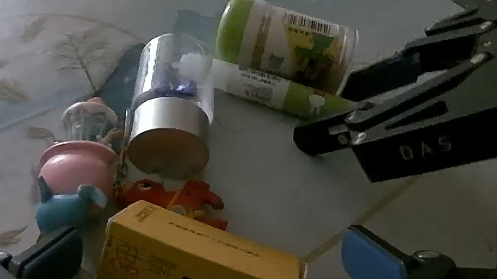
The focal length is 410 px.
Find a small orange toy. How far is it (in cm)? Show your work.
Position in the image: (188, 200)
Edge pixels: (127, 185), (223, 207)
Size in pixels = √((223 - 127)² + (207 - 185)²) = 98 px
Real size ≈ 4.5 cm
Distance = focal length × real size / size in pixels = 410 × 4.5 / 98 = 18.8 cm
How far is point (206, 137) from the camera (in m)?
0.184
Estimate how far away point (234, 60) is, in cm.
24.0
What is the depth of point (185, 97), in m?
0.196
